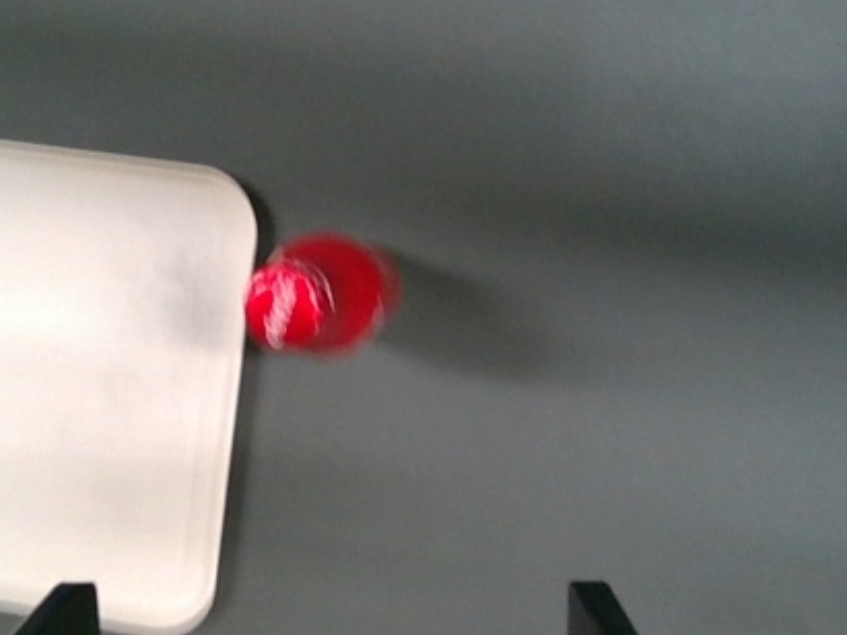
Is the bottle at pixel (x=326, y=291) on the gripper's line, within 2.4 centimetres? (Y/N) N
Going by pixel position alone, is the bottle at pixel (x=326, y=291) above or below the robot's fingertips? above
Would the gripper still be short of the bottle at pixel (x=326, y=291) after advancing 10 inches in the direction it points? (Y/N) N
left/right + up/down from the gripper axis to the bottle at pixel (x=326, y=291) left: 0.8 centimetres / up: 4.8 centimetres
